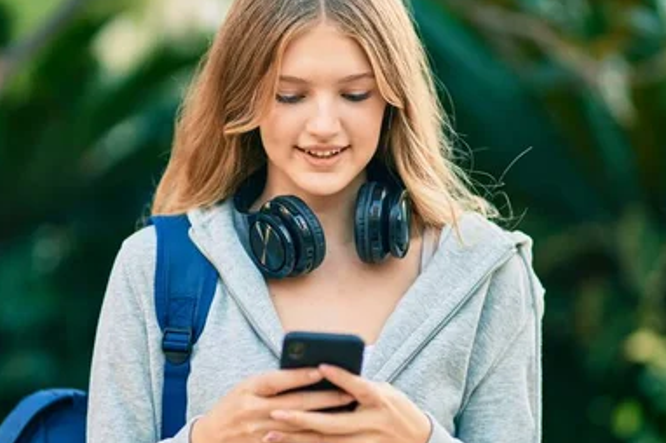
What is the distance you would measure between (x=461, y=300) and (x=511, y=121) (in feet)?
19.6

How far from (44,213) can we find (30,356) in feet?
2.88

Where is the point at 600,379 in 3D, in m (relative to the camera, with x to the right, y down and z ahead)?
(0.82, 0.48, 8.72)

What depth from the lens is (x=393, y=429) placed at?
106 inches

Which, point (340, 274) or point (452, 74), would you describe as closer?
point (340, 274)

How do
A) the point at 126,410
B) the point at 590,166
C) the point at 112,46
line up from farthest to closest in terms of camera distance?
the point at 112,46, the point at 590,166, the point at 126,410

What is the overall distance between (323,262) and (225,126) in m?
0.18

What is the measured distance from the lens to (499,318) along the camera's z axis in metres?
3.12

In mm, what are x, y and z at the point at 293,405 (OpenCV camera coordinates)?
(-36, 169, 2635)

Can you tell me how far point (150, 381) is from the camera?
302 centimetres

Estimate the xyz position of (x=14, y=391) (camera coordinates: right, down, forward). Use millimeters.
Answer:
(-1005, 537, 9046)

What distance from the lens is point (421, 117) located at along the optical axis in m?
3.20

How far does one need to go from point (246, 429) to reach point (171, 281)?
1.41 ft

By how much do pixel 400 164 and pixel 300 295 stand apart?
202mm

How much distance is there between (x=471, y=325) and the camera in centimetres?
307

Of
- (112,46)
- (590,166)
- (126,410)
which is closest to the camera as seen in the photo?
(126,410)

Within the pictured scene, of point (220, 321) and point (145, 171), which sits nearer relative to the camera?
point (220, 321)

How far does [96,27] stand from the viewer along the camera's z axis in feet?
31.0

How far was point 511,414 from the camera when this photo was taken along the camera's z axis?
3.05m

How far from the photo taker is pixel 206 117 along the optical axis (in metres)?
3.24

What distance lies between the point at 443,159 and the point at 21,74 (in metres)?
6.54

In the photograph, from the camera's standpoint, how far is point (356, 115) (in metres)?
3.03

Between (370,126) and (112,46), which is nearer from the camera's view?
(370,126)
